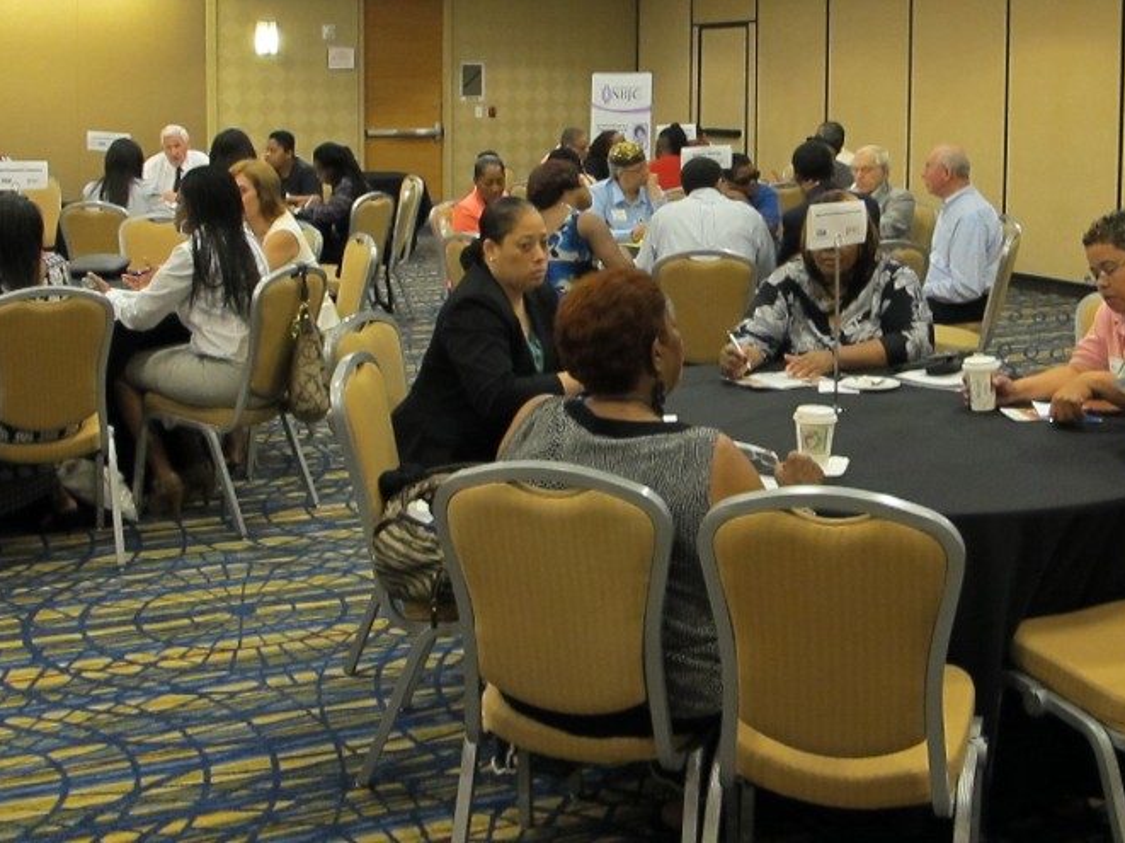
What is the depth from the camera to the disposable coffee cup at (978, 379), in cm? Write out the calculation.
Edges: (982, 353), (976, 412)
Actual size across the line of sight: about 14.3 cm
Size in the image = sqrt((982 - 976)^2 + (412 - 353)^2) = 59 px
Focal length: about 1770 px
Depth = focal length * actual size / size in the image = 1770 * 14.3 / 59 = 429.0 cm
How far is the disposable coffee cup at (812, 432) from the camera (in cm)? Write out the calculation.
Edges: (823, 404), (823, 468)
Actual size across the line of sight: about 13.1 cm
Size in the image = 468 - 404 = 64 px
Depth = focal length * actual size / size in the image = 1770 * 13.1 / 64 = 362.3 cm
